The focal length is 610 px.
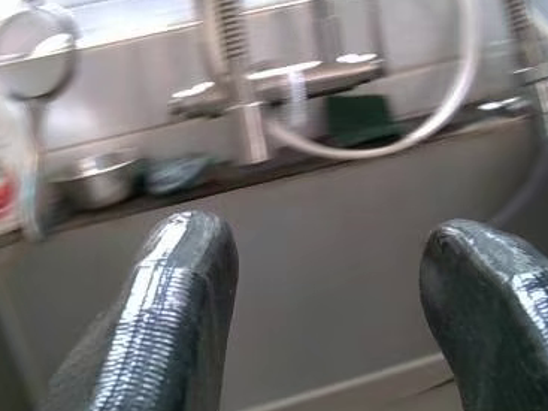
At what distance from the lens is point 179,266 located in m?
0.075

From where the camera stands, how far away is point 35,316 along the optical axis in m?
0.516

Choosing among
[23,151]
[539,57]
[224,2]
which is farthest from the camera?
[23,151]

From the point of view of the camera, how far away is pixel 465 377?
84 mm

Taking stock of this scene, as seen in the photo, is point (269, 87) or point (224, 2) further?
point (269, 87)

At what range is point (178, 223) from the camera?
9.1cm

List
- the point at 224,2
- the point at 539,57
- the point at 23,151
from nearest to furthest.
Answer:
the point at 224,2, the point at 539,57, the point at 23,151

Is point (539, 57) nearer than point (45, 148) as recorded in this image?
Yes

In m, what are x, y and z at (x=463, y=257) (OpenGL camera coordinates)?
(0.028, -0.008, -0.087)

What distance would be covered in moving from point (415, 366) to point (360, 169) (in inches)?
8.52

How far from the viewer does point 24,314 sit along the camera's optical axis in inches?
20.25

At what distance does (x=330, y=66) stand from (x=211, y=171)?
0.136 meters

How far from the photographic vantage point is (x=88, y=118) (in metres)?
0.541

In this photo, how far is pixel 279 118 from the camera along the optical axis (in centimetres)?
49.8

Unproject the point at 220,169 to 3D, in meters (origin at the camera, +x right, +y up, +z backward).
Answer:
(-0.048, 0.031, -0.529)

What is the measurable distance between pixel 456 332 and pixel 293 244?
453 mm

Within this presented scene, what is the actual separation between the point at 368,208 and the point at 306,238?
0.062 metres

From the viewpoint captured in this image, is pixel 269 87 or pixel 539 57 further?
pixel 269 87

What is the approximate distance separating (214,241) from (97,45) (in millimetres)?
491

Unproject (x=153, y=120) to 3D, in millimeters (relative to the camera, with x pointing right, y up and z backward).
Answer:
(-111, 77, -550)

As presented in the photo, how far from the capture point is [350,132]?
53.9 cm

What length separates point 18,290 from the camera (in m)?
0.508

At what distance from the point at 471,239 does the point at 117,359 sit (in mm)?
53
